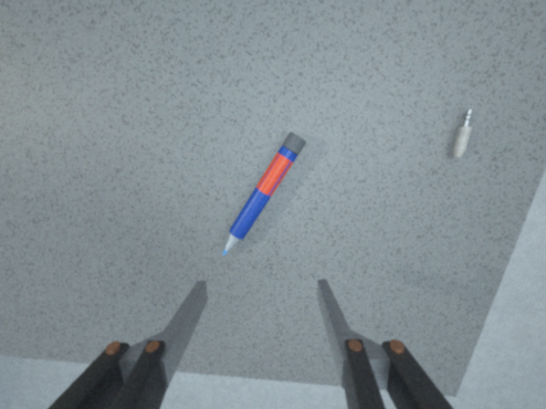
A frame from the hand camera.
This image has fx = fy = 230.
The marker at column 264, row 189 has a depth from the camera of 197 millimeters.
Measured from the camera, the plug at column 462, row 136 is 187 millimeters away.
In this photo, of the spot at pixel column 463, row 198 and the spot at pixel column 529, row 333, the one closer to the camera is the spot at pixel column 463, row 198.
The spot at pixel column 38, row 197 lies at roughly 224 millimeters from the camera.
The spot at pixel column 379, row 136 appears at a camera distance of 197 millimeters.
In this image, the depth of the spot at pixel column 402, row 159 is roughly 202 millimeters.
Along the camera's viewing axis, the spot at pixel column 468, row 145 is 197 millimeters out.
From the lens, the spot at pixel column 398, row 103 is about 190 millimeters away.
